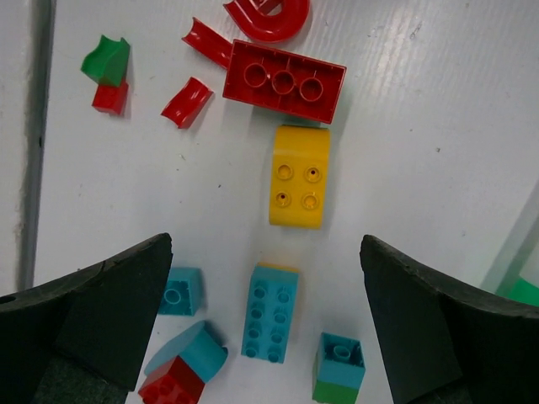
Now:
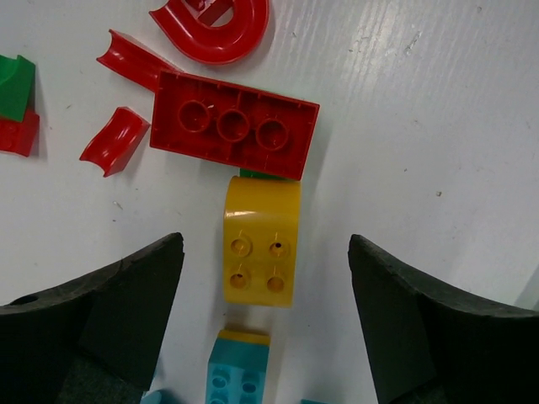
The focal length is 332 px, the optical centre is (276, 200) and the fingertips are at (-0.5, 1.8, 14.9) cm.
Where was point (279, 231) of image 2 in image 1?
[314, 161]
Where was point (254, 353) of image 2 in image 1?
[287, 276]
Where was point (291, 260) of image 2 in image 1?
[322, 185]
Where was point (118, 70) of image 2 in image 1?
[196, 46]
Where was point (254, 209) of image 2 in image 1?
[295, 147]
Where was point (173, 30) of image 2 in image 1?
[239, 17]
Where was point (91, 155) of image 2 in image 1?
[168, 113]
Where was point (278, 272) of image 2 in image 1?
[312, 192]
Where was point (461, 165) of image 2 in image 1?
[454, 126]
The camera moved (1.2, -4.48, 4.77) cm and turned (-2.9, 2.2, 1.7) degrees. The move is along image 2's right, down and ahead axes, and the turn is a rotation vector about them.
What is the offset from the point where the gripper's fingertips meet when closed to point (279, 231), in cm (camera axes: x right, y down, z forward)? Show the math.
Same point in image 1: (314, 161)
Lens distortion: small
Without the rotation = (314, 161) rotated by (2.9, -2.2, -1.7) degrees = (300, 143)
Shift in y = 143 - 231 = -88 px
Pixels from centre = 143 - 200 = -57 px
Depth = (focal length × move down - pixels from centre × move ahead) / shift = (332 × (-4.48) - (-57) × 4.77) / (-88) = (-1487.36 - (-271.89)) / (-88) = -1215.47 / (-88) = 13.8 cm
Right of the camera = (x - centre x) × depth / focal length = (279 - 276) × 13.8 / 332 = 0.1 cm
Down from the camera = (y - centre y) × depth / focal length = (231 - 200) × 13.8 / 332 = 1.3 cm
Offset = (right, down, depth) - fingertips = (0.1, 1.3, 13.8) - (-0.5, 1.8, 14.9) = (0.6, -0.5, -1.1) cm
Between the fingers? maybe
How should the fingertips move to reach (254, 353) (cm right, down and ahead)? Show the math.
Same point in image 1: (287, 276)
Lens distortion: small
Without the rotation = (287, 276) rotated by (2.9, -2.2, -1.7) degrees = (276, 258)
Shift in y = 258 - 353 = -95 px
Pixels from centre = 258 - 200 = 58 px
Depth = (focal length × move down - pixels from centre × move ahead) / shift = (332 × (-4.48) - 58 × 4.77) / (-95) = (-1487.36 - 276.66) / (-95) = -1764.02 / (-95) = 18.6 cm
Right of the camera = (x - centre x) × depth / focal length = (254 - 276) × 18.6 / 332 = -1.2 cm
Down from the camera = (y - centre y) × depth / focal length = (353 - 200) × 18.6 / 332 = 8.6 cm
Offset = (right, down, depth) - fingertips = (-1.2, 8.6, 18.6) - (-0.5, 1.8, 14.9) = (-0.7, 6.8, 3.7) cm
Between the fingers? no
